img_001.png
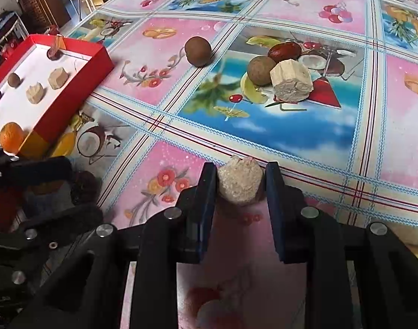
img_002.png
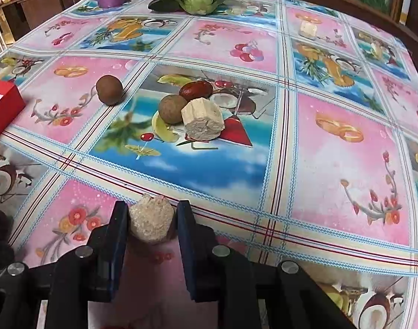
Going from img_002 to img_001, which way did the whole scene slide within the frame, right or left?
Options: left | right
right
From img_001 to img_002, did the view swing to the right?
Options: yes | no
yes
